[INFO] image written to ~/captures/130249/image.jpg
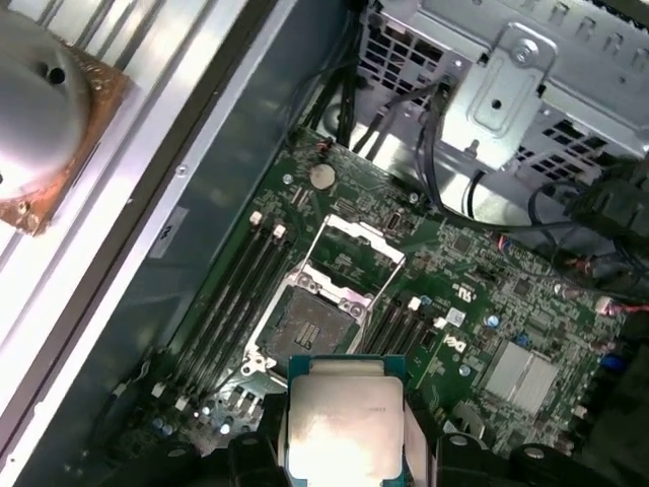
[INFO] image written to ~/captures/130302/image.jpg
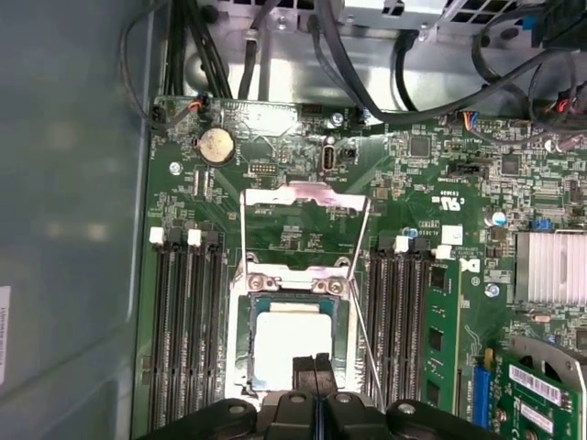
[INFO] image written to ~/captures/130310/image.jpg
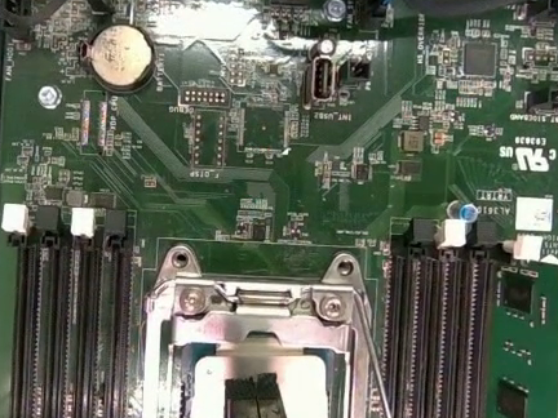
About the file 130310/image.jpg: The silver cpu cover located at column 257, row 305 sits seven inches from the camera.
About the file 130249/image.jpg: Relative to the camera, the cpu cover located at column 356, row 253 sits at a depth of thirteen inches.
